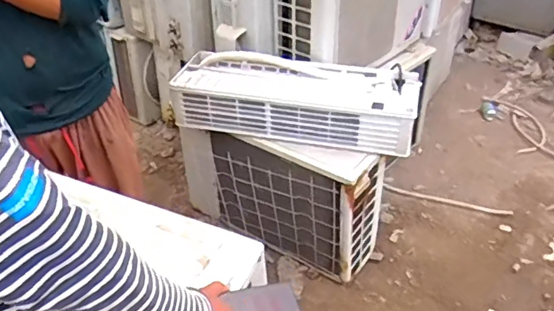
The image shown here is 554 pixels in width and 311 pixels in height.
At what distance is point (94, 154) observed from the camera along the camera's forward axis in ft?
4.83

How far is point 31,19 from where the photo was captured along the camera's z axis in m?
1.20

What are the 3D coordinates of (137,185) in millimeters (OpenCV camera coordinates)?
(-452, 97, 1628)

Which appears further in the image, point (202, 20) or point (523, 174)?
point (523, 174)

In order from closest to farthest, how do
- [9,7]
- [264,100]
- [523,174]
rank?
[9,7], [264,100], [523,174]

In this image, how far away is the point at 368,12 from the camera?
2.01 meters

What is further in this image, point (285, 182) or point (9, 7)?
point (285, 182)

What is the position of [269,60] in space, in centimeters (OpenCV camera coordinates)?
(-3.0, -35.9, 190.8)

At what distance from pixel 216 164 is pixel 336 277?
2.092 ft

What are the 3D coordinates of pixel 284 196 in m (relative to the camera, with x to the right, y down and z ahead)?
(0.028, 0.145, 1.780)

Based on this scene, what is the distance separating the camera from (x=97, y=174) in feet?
4.96

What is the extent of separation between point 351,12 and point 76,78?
1.08m

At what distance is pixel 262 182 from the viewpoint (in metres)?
1.79

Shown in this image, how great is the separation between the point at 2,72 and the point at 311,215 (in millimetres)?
1054

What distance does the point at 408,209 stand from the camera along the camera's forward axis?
224.4 centimetres

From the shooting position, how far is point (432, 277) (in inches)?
77.43

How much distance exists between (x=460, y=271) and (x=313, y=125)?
2.851ft

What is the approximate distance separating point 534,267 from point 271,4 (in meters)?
1.47

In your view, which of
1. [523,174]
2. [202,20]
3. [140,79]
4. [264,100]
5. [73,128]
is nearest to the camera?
[73,128]

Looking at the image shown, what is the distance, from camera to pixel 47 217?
0.52 meters

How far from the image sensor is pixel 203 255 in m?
0.91

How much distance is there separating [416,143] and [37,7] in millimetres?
2015
